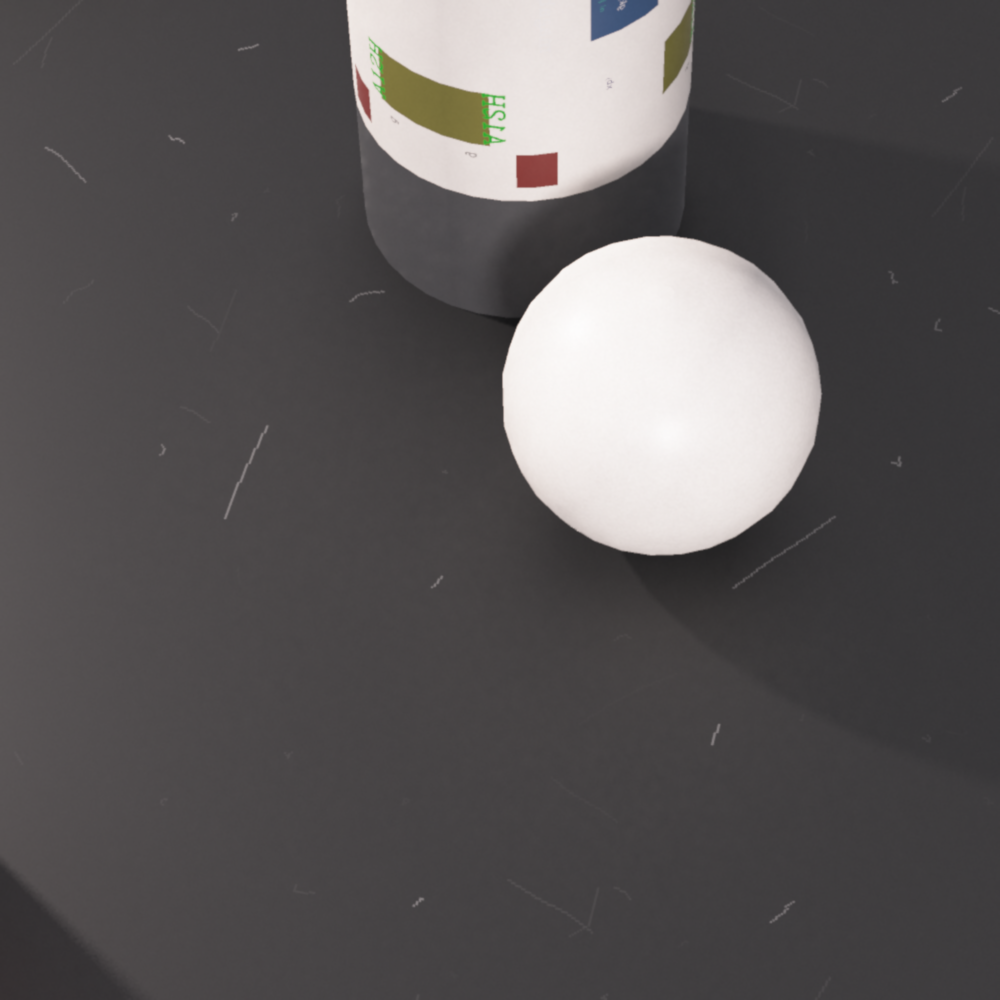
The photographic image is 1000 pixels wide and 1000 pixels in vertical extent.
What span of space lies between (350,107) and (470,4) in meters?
0.122

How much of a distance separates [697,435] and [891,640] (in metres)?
0.070

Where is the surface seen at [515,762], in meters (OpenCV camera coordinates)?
(0.003, 0.054, 0.589)

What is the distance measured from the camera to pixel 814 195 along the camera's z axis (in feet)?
2.227

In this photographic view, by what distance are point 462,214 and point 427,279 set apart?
0.029 meters

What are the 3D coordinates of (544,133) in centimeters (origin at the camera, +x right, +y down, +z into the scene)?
(0.9, -7.8, 60.9)

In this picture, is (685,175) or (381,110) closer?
(381,110)

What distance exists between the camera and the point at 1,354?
655 millimetres

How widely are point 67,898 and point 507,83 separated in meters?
0.190

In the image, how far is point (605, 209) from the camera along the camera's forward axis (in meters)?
0.635

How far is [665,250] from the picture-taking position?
1.921ft

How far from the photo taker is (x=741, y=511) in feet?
1.920

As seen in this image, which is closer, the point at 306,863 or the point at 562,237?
the point at 306,863

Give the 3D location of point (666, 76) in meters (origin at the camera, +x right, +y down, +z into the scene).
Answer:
(0.036, -0.091, 0.618)

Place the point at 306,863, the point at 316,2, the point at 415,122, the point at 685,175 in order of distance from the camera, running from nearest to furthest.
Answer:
the point at 306,863 → the point at 415,122 → the point at 685,175 → the point at 316,2

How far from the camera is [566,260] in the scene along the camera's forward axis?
644 millimetres

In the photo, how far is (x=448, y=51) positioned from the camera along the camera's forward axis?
593 mm

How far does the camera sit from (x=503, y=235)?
25.02 inches

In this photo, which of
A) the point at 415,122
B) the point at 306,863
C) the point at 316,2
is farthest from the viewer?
the point at 316,2

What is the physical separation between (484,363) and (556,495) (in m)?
0.071

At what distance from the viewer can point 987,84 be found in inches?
27.52

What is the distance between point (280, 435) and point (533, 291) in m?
0.066

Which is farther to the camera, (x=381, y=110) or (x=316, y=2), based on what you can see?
(x=316, y=2)
